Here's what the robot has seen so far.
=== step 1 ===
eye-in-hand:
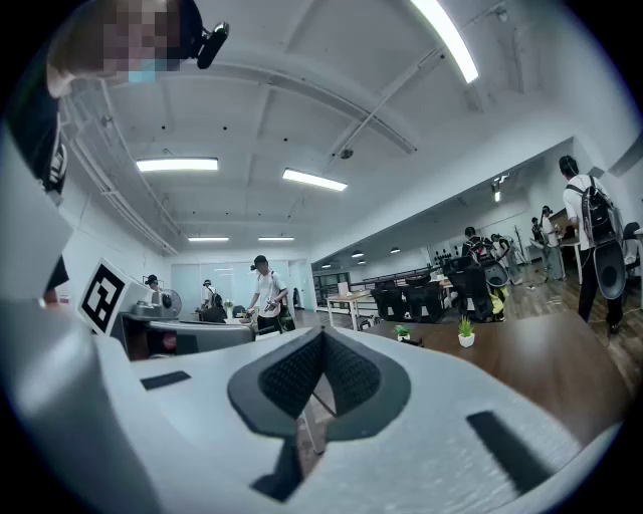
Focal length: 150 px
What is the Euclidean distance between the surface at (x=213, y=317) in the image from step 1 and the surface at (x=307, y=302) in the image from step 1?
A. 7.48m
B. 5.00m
B.
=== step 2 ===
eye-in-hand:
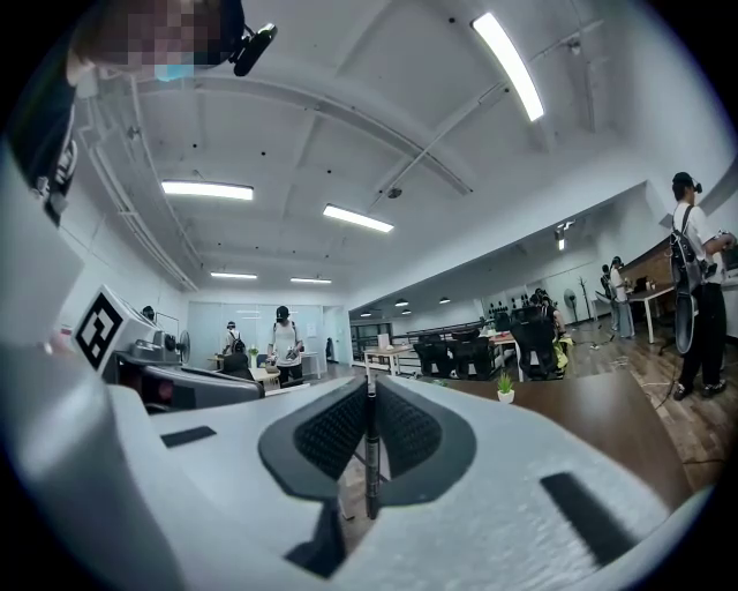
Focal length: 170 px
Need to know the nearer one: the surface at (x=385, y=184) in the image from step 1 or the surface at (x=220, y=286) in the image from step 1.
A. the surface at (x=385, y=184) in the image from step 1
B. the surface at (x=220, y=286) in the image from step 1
A.
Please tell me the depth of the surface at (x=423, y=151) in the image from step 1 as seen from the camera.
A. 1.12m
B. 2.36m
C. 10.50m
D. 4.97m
B.
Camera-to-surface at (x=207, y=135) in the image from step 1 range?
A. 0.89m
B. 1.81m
B.
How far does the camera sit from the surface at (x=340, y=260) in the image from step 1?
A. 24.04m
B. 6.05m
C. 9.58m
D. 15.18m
B.
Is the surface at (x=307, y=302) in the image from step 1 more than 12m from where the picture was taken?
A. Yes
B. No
B.
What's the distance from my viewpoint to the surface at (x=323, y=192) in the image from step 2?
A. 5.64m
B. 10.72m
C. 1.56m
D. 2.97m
D.
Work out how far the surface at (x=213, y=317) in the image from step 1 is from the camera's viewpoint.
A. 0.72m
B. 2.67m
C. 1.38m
C.
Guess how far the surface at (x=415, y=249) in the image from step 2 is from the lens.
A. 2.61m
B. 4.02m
B.
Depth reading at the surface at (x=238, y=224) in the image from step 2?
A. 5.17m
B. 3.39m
B.
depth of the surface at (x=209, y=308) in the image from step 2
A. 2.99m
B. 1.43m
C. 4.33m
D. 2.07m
C.
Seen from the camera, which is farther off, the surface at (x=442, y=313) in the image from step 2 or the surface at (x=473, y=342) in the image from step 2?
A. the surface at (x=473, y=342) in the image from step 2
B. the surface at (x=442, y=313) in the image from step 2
B.
